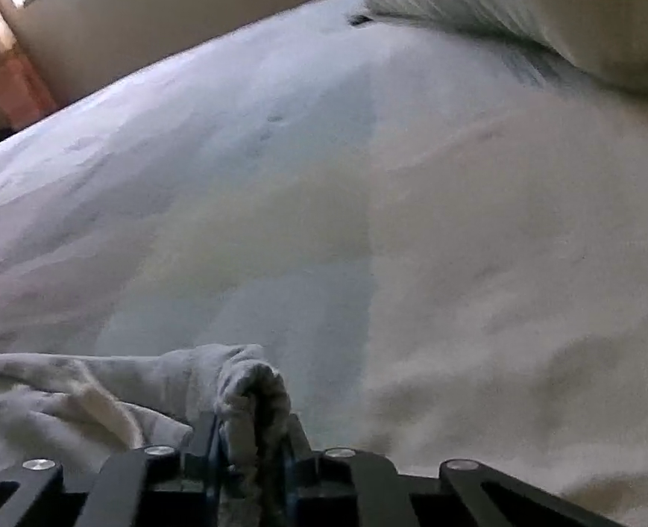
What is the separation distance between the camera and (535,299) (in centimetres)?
22.2

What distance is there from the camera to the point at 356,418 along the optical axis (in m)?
0.21

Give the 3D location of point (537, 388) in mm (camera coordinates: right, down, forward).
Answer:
(77, 43, 187)

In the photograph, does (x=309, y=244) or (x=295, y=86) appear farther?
(x=295, y=86)

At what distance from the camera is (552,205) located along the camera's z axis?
0.875 ft

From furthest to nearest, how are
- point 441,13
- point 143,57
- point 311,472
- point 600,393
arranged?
point 143,57, point 441,13, point 600,393, point 311,472

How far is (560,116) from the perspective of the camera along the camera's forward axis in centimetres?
33.5

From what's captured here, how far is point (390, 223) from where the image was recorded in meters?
0.31

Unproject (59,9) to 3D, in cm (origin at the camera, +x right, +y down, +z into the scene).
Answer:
(-135.5, -139.7, 254.6)

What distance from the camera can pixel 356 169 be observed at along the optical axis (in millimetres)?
371

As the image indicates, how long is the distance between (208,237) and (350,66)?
1.011 ft

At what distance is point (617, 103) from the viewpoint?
32.7 centimetres

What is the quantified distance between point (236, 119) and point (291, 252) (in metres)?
0.30

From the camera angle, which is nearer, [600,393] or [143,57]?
[600,393]

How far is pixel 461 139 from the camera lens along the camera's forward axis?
0.35m

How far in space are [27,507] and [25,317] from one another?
0.36 metres

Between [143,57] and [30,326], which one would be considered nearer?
[30,326]

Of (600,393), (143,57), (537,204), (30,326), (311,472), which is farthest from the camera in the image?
(143,57)

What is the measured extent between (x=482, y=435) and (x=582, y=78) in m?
0.31

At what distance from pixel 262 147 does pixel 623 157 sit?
11.54 inches

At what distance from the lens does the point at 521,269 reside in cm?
23.9

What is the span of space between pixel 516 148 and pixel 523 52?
177mm

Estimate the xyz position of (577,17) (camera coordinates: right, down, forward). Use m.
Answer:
(0.202, -0.191, 0.376)
